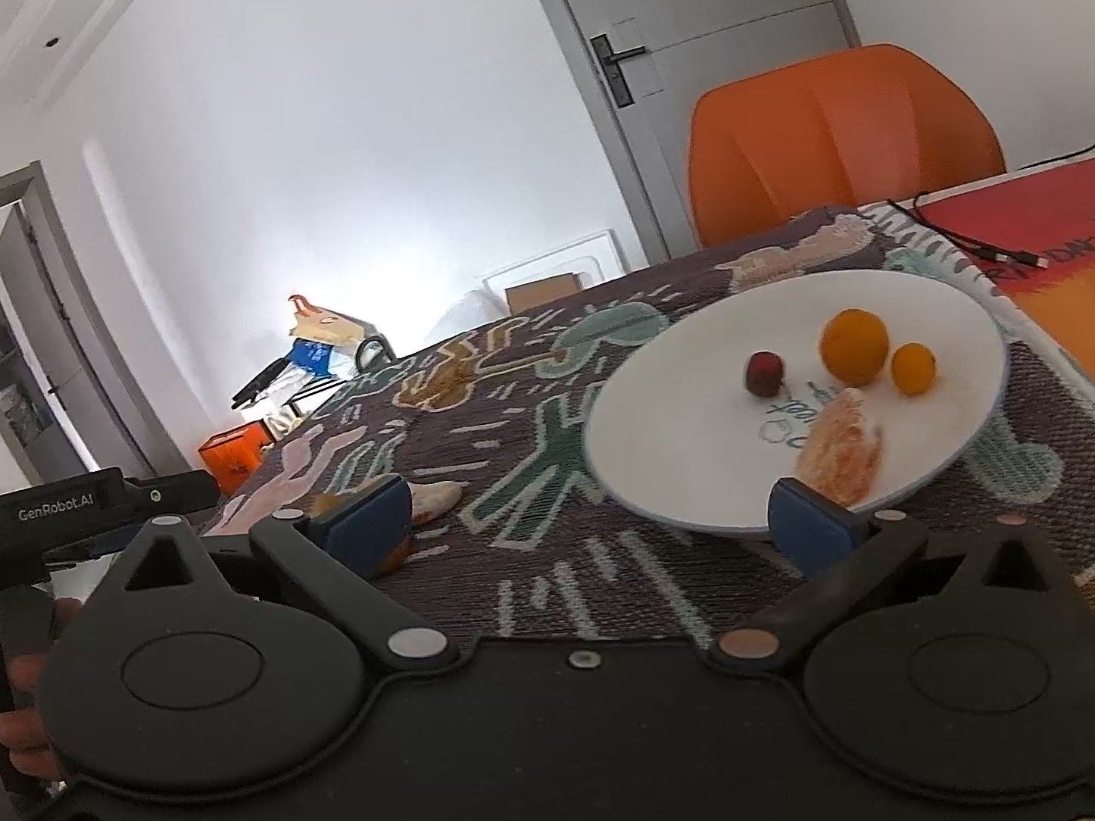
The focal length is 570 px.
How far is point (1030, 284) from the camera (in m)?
0.289
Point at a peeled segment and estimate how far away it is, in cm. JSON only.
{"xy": [842, 451], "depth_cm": 20.8}
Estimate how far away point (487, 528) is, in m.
0.301
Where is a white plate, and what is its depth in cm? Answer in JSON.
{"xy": [667, 442], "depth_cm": 27.8}
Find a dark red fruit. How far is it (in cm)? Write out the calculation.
Position in the image: (764, 373)
Endpoints: (764, 351), (764, 398)
Span in pixels = 398 - 351 = 47 px
Physical span: about 2.6 cm
Distance from the camera = focal length * physical span / span in pixels = 570 * 2.6 / 47 = 31.5 cm
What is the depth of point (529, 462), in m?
0.344
